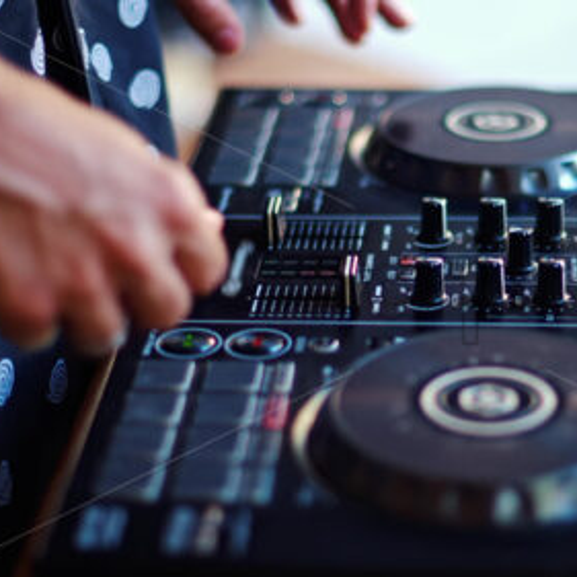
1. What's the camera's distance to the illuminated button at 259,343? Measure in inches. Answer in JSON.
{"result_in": 30.1}
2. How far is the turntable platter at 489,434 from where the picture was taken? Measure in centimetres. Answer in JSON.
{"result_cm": 67.1}
